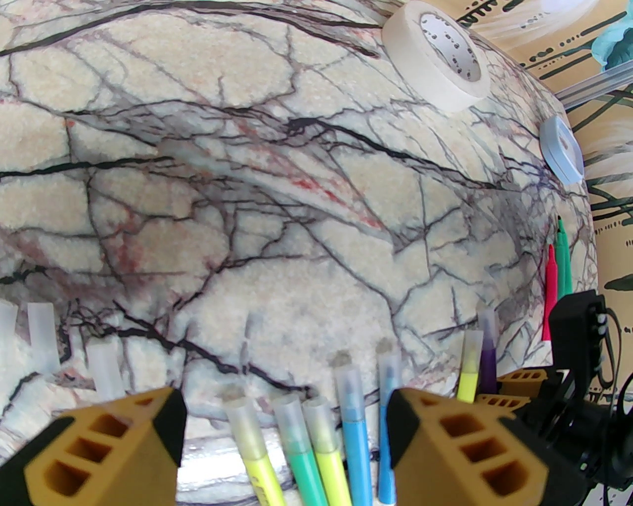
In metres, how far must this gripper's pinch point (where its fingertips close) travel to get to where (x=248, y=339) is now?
0.080

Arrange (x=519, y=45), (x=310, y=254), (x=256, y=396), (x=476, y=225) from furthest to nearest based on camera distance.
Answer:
(x=519, y=45)
(x=476, y=225)
(x=310, y=254)
(x=256, y=396)

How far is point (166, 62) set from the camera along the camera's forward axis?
17.2 cm

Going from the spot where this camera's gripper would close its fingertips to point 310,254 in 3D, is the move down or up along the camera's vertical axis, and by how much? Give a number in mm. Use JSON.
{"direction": "up", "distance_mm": 39}

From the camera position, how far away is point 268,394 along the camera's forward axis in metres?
0.170

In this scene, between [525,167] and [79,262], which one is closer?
[79,262]

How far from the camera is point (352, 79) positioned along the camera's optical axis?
22.1 centimetres

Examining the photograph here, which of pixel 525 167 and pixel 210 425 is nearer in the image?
pixel 210 425

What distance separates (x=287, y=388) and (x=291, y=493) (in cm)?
8.0

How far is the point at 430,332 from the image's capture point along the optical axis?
0.712ft

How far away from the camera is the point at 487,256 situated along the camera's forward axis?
252 millimetres

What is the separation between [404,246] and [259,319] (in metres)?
0.111

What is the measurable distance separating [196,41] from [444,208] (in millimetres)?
219

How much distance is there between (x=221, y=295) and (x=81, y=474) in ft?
0.417

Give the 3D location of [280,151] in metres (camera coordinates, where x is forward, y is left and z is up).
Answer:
(0.191, 0.004, 0.054)

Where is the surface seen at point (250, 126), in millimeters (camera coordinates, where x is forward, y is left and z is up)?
(186, 22, 69)

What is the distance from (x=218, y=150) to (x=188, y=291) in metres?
0.079

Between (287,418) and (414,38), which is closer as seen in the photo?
(287,418)

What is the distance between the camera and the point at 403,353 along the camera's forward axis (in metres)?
0.206

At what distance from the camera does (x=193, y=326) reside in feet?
0.527

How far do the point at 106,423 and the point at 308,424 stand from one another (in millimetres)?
130

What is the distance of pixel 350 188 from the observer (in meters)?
0.206

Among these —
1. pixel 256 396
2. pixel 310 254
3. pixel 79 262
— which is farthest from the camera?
pixel 310 254

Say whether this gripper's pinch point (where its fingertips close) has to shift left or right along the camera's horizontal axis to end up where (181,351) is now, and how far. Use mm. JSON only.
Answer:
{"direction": "left", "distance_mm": 49}

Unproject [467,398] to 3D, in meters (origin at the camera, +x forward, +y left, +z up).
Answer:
(0.211, -0.145, -0.125)

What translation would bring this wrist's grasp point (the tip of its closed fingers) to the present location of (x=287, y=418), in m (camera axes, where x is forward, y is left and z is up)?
(0.071, -0.005, -0.051)

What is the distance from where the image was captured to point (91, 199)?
0.149 meters
